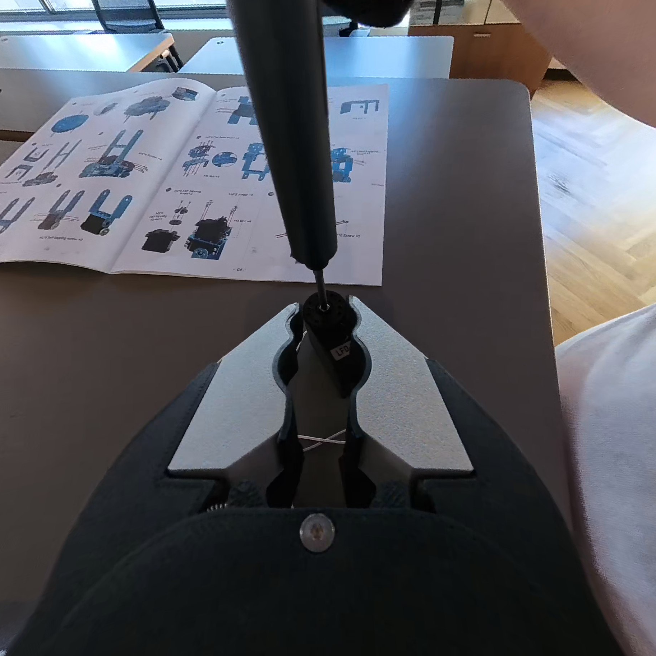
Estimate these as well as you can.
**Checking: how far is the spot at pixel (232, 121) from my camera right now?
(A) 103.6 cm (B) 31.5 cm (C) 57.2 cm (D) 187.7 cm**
(B)

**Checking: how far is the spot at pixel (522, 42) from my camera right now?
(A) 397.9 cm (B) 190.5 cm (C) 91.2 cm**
(B)

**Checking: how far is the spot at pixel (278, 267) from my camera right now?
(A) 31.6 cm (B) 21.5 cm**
(B)

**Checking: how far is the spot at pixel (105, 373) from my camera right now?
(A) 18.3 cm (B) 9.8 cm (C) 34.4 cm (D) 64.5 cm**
(A)

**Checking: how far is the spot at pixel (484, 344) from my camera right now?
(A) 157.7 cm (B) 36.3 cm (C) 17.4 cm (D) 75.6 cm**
(C)

